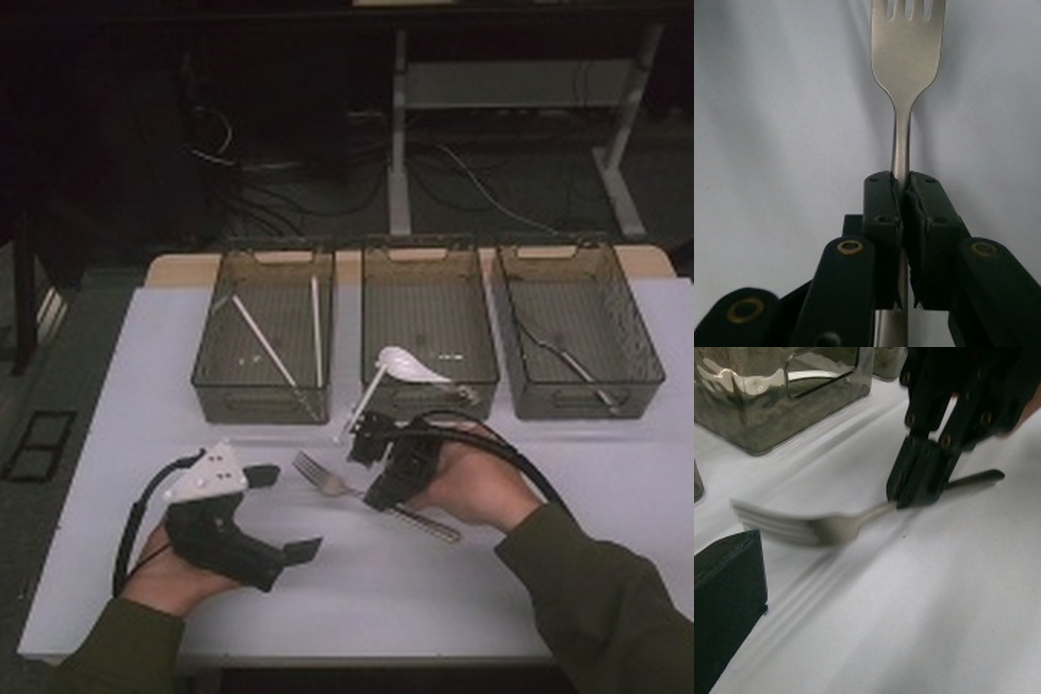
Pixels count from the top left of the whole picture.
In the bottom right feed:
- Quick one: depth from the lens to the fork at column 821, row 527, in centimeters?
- 18.1 cm
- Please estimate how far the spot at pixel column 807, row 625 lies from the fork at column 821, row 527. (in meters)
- 0.055 m
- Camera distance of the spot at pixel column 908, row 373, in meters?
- 0.167 m
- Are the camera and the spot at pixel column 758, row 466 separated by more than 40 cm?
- no
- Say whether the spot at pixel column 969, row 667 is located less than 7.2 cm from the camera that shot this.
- no
